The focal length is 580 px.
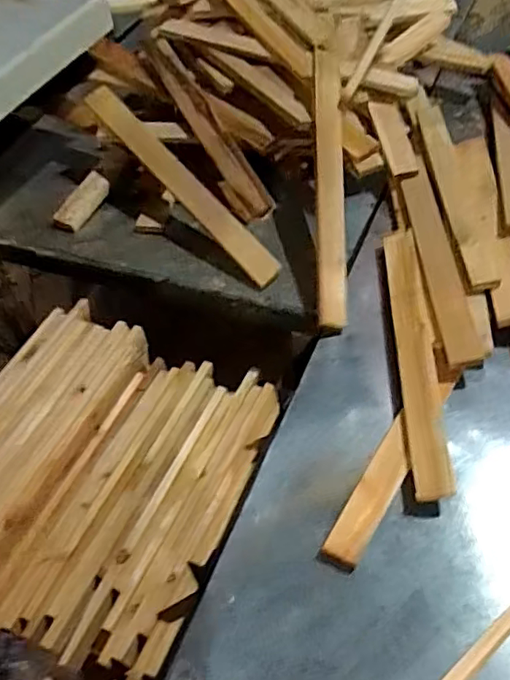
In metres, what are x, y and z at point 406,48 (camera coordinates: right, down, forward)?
(0.309, -0.559, 1.287)

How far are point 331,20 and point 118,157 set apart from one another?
0.512 m

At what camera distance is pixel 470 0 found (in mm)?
1669

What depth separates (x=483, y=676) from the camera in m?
0.559

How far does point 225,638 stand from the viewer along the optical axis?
2.015 ft

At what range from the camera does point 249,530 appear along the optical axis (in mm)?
710

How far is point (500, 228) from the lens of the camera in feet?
3.221

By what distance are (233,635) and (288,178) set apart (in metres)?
0.896

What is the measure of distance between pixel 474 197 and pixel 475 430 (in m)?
0.459

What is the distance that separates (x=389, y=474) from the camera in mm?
715

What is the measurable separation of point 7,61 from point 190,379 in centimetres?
58.0

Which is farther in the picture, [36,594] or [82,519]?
[82,519]

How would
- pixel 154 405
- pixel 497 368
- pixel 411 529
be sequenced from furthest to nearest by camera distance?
pixel 154 405, pixel 497 368, pixel 411 529

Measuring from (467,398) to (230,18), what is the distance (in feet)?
3.060

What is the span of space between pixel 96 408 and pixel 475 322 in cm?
61.4

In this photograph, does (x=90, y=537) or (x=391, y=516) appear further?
(x=90, y=537)

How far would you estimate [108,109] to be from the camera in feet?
3.926

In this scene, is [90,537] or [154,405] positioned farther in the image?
[154,405]

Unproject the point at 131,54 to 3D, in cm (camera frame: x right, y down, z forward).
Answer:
(-22.5, -51.0, 122.9)

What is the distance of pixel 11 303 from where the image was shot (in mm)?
1965

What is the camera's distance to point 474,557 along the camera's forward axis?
2.151 ft

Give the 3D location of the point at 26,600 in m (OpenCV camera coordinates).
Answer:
(-0.318, 0.365, 0.767)

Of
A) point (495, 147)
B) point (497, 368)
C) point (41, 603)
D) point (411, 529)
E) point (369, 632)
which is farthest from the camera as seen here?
point (495, 147)
